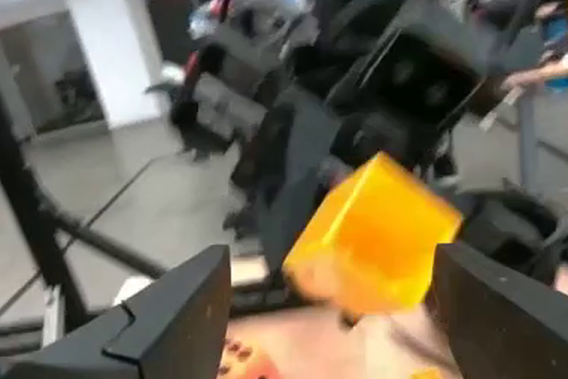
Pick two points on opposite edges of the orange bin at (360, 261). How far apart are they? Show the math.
True size ~ 4.9 cm
Opposite edges: (336, 305), (418, 181)
Size in pixels = sqrt((418 - 336)**2 + (305 - 181)**2) = 149 px
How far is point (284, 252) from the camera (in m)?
0.178
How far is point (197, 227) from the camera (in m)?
3.213
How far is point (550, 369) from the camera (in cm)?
6.6
